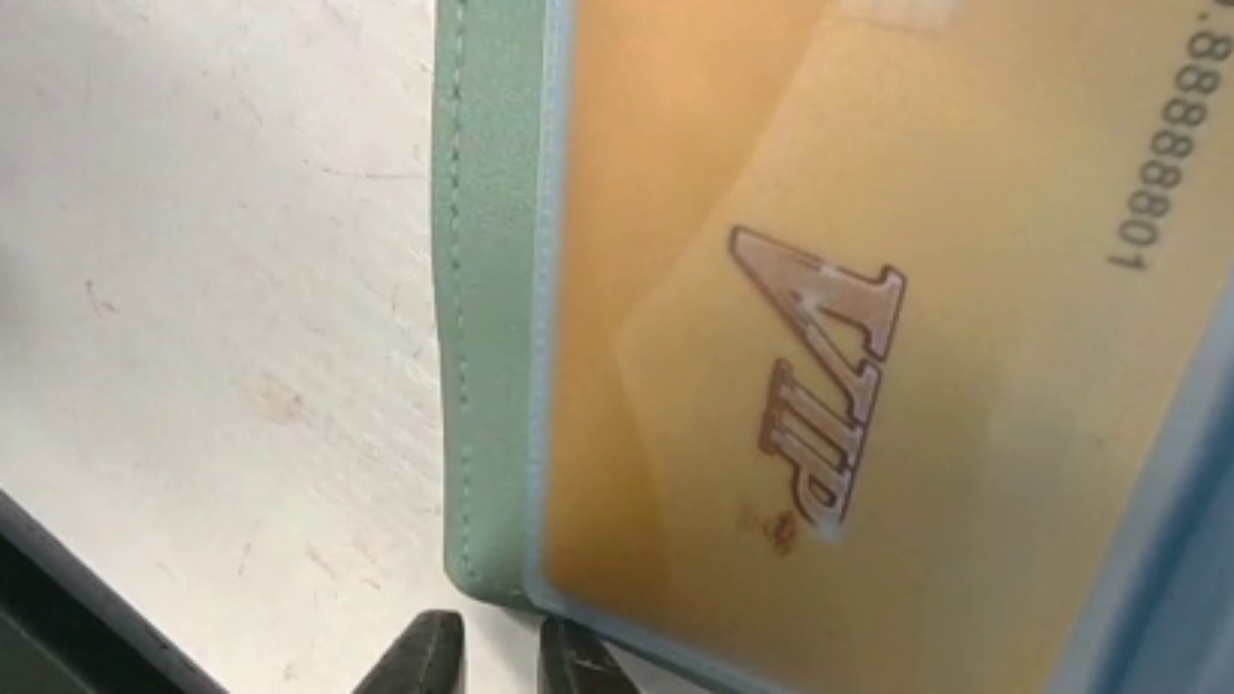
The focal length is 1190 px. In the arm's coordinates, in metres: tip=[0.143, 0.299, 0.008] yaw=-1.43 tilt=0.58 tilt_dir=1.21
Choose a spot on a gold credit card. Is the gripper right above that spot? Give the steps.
Gold credit card: at (945, 64)
Where the gripper would land: (514, 622)
Gap right in the picture ≈ 0.040 m
Gap up in the picture ≈ 0.076 m
Picture right, in the arm's axes = (cos(yaw), sin(yaw)) = (cos(-1.43), sin(-1.43)) = (0.140, -0.990)
Picture up, in the arm's axes = (-sin(yaw), cos(yaw)) = (0.990, 0.140)
Move = gap right × picture right + gap up × picture up = 0.040 × (0.140, -0.990) + 0.076 × (0.990, 0.140) = (0.081, -0.029) m
Goal = tip + move = (0.143, 0.299) + (0.081, -0.029) = (0.224, 0.270) m
Distance to move = √(0.081² + (-0.029)²) = 0.086 m
Lined up (within 0.02 m)? 0.086 ≥ 0.02, so no
